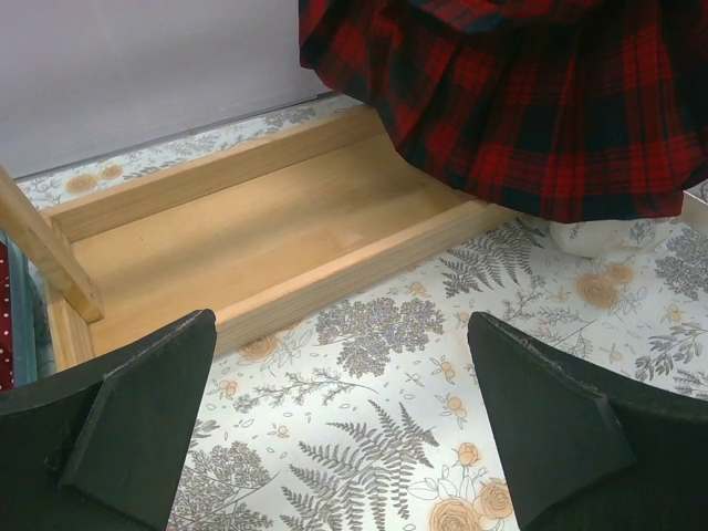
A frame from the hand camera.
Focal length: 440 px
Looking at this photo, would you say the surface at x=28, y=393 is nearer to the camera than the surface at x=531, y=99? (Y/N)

Y

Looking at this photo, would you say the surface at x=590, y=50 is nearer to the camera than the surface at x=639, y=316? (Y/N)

Y

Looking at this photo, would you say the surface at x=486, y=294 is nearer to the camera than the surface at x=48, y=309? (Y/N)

N

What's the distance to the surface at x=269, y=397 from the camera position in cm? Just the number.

39.9

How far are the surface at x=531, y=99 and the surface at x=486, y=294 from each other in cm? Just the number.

20.0

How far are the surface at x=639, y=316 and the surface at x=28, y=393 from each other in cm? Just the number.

52.0

